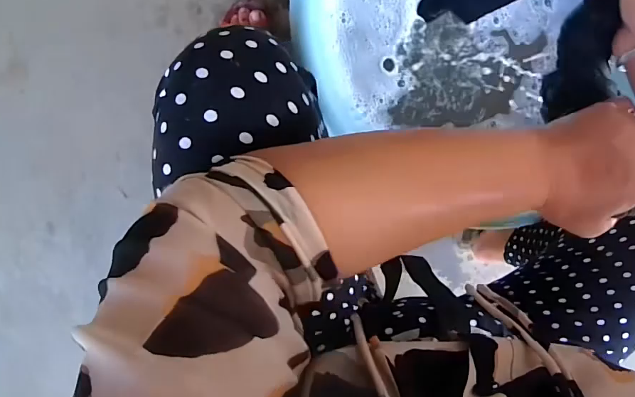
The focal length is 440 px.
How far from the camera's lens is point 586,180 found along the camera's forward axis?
0.224m

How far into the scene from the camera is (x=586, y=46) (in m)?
0.268

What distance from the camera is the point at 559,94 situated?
296 millimetres

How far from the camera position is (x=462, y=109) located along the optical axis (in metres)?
0.633

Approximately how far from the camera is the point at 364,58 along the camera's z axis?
600 mm

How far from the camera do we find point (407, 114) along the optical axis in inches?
24.66

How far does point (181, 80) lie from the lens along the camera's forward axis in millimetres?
240

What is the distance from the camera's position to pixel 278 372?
0.563 feet
